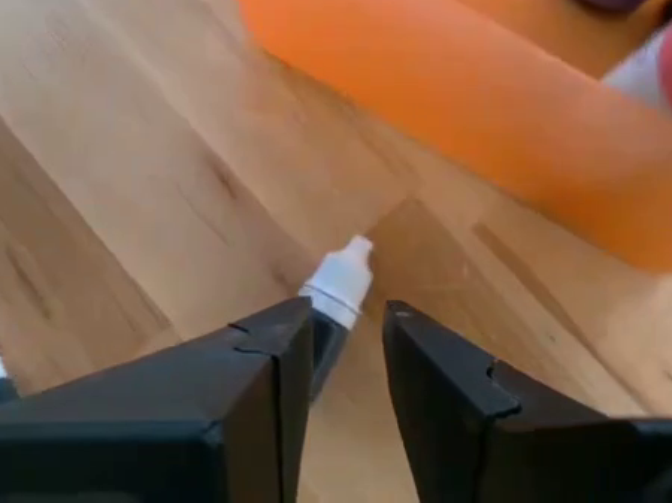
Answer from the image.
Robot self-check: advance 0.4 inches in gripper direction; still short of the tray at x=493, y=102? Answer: Yes.
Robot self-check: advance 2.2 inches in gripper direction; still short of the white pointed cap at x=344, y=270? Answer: No.
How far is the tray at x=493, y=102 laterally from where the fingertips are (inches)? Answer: To be in line with the tray at x=493, y=102, the fingertips should slide 1.3 inches to the right.
